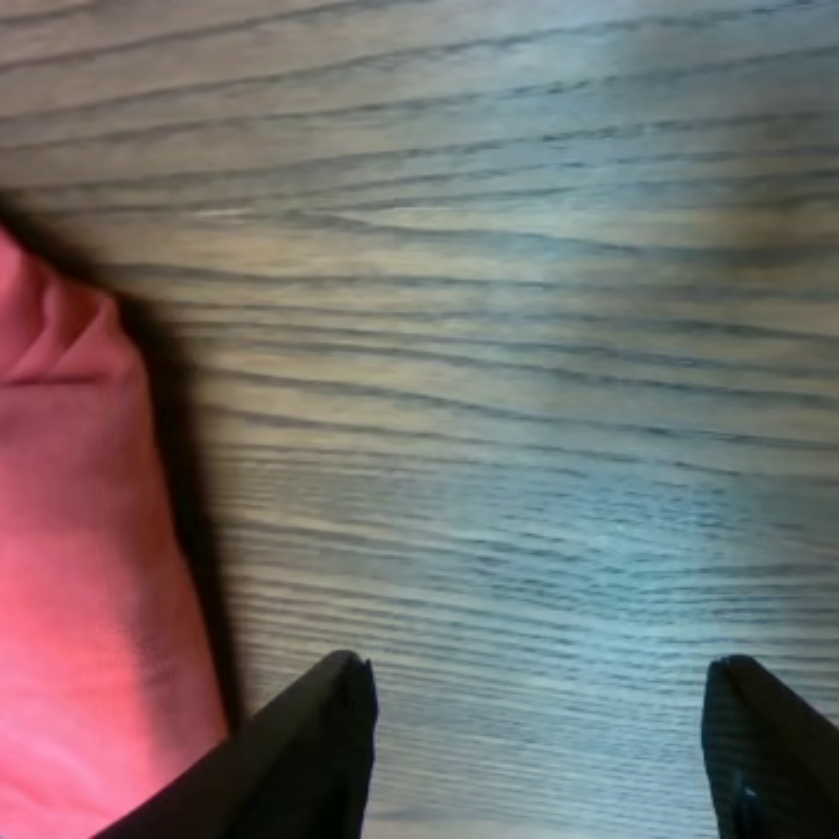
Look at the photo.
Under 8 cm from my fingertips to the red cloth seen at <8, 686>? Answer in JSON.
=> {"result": false}
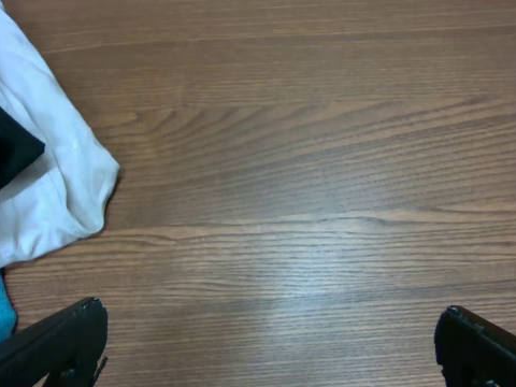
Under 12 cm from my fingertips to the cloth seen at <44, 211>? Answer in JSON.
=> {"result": false}
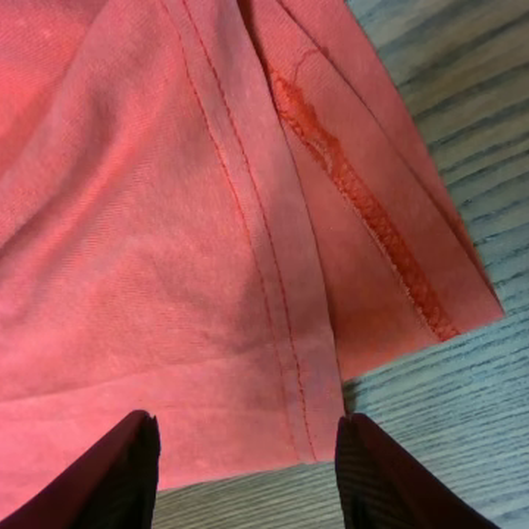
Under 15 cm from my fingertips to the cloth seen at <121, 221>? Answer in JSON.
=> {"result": true}
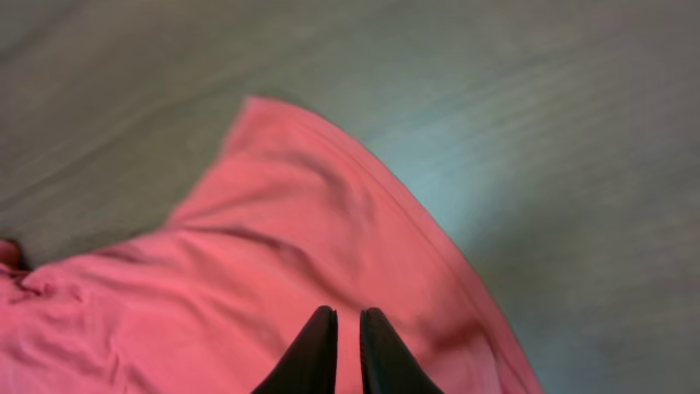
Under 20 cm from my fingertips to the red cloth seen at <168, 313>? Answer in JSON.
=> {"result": false}
